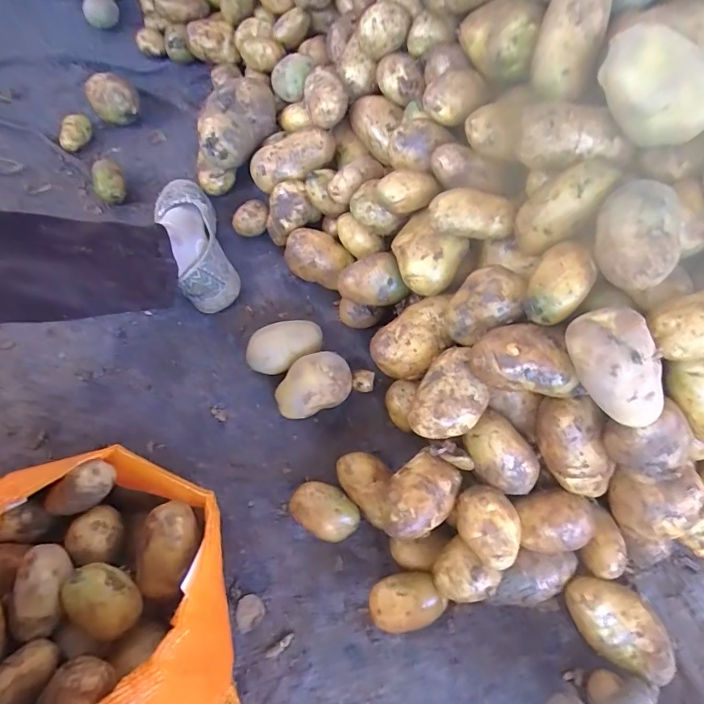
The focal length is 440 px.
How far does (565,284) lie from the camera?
14.79 inches

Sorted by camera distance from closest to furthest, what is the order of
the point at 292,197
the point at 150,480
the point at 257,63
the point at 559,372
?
the point at 559,372
the point at 150,480
the point at 292,197
the point at 257,63

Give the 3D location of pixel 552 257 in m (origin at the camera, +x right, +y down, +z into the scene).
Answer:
(0.182, -0.086, 0.396)

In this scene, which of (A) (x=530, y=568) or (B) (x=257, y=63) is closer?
(A) (x=530, y=568)

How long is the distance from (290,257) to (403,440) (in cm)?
29.5

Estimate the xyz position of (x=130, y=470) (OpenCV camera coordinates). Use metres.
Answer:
(-0.248, 0.133, 0.489)

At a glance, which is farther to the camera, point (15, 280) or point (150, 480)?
point (150, 480)

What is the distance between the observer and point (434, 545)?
1.582 ft

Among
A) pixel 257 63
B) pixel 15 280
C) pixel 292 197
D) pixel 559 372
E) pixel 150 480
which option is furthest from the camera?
pixel 257 63

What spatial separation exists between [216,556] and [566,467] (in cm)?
36.0

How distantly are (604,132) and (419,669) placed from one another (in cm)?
56.4

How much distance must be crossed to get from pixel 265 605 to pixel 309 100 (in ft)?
2.085

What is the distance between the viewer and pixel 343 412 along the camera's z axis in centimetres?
56.8

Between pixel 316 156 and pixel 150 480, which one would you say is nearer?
pixel 150 480

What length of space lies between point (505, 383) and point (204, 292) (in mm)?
409

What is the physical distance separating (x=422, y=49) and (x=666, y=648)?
71.9cm

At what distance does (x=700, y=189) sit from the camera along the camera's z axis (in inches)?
14.73

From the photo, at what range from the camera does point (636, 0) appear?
1.293ft

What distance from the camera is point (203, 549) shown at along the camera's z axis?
1.447 feet

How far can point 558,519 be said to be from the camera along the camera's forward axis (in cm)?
43.6

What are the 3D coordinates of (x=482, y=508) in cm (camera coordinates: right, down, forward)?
(12.7, 15.3, 42.7)

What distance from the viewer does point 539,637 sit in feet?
1.537

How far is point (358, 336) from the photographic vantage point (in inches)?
23.65
